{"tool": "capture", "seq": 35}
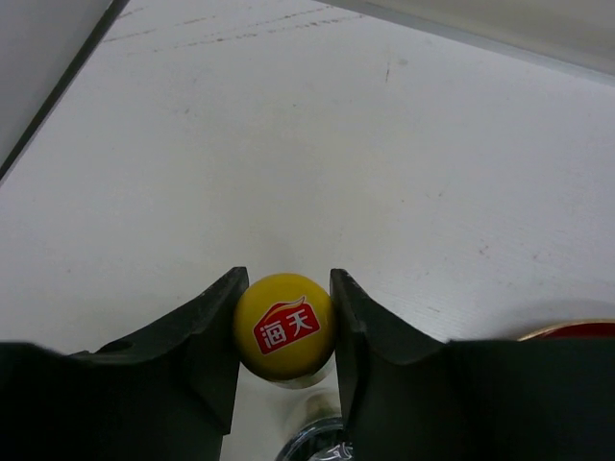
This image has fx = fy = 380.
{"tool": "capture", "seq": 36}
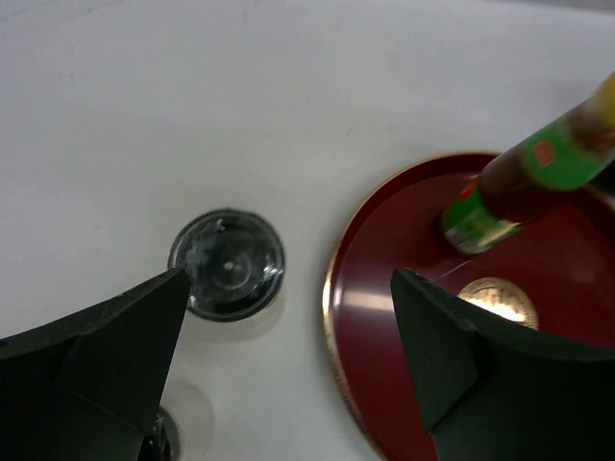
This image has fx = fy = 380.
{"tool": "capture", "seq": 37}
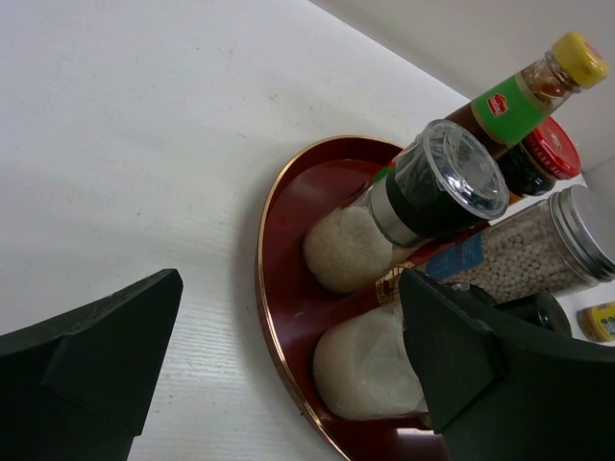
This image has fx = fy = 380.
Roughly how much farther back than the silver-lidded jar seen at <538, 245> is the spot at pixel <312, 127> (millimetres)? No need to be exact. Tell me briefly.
Looks like 149 mm.
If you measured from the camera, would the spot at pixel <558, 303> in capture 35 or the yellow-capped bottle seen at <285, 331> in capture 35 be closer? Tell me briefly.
Should be the yellow-capped bottle seen at <285, 331> in capture 35.
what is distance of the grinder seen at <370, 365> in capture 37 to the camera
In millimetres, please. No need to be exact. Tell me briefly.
I'd say 212 mm.
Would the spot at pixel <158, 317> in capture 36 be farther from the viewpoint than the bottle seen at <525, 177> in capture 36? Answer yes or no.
No.
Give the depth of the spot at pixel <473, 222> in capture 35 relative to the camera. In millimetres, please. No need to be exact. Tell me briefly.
Somewhere near 321 mm.
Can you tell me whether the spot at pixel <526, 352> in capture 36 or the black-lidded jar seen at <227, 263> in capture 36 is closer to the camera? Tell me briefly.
The spot at pixel <526, 352> in capture 36 sits closer.
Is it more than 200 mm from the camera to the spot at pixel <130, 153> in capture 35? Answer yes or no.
Yes.
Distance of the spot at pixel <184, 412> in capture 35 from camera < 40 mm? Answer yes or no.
No.
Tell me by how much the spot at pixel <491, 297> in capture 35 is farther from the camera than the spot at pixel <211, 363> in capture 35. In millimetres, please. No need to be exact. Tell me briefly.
My estimate is 212 mm.
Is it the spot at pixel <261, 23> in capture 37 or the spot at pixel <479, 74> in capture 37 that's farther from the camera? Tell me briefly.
the spot at pixel <479, 74> in capture 37
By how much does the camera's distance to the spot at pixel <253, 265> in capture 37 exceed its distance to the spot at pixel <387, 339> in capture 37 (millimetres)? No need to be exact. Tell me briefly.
The spot at pixel <253, 265> in capture 37 sits 58 mm further back.
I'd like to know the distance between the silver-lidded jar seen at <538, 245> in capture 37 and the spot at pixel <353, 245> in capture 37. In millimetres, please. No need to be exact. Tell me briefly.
Around 109 mm, point to point.
